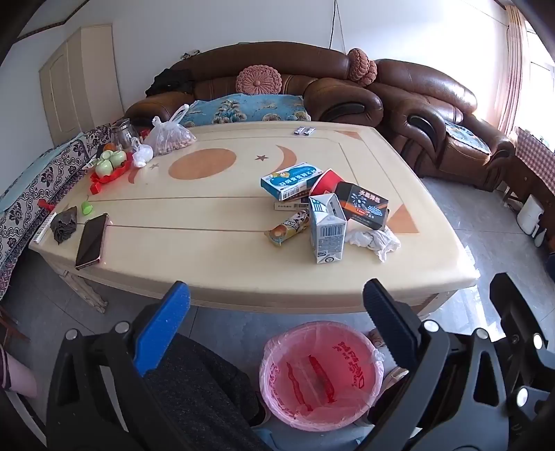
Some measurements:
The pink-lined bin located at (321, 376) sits 20.9 inches from the camera.
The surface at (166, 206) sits 17.0 inches from the camera.
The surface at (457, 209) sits 43.6 inches from the camera.
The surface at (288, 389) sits 18.5 inches from the camera.
